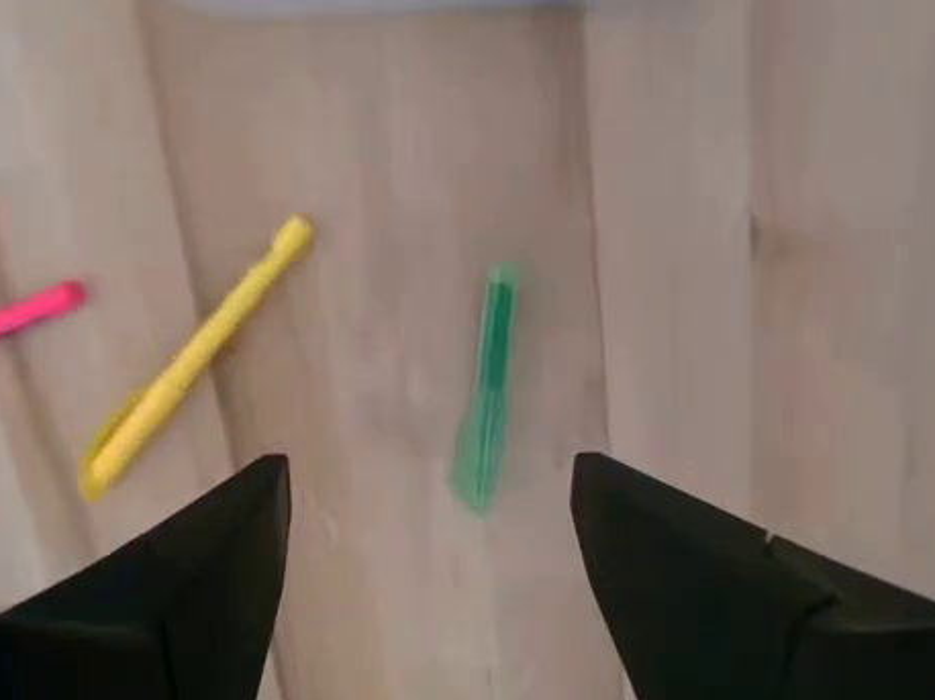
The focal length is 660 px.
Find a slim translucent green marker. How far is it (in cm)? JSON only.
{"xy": [478, 458], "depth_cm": 23.6}
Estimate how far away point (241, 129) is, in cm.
21.9
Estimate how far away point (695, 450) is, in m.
0.225
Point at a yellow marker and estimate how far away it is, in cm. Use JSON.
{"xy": [129, 429], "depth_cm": 24.3}
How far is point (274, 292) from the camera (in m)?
0.231
